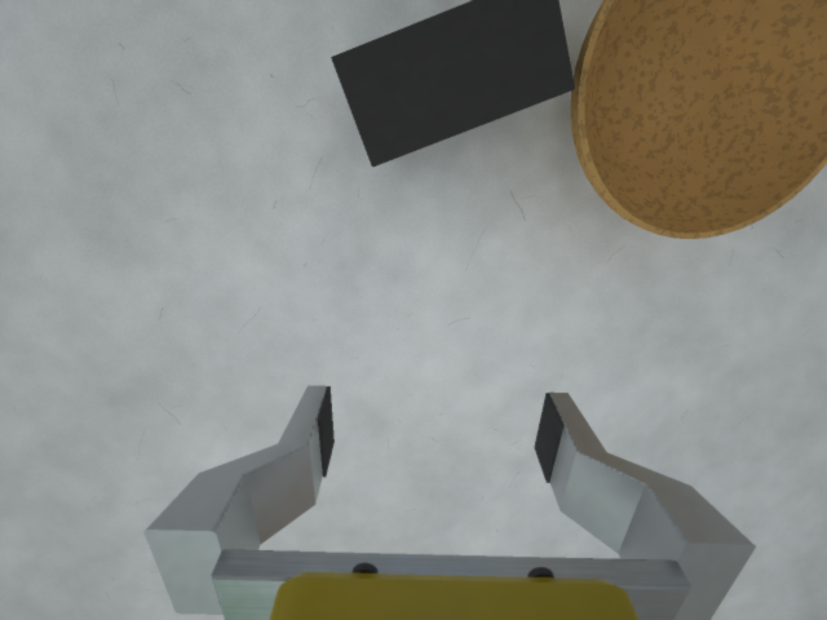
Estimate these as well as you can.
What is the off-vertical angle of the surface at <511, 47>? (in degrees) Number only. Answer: 90
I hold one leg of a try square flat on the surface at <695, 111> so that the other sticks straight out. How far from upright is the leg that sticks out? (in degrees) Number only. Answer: 0
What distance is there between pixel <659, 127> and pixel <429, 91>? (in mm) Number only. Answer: 123
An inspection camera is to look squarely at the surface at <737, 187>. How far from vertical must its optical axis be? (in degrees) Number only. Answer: 58
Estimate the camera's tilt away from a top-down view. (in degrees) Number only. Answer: 21
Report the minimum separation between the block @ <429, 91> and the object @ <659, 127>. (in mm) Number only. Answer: 7
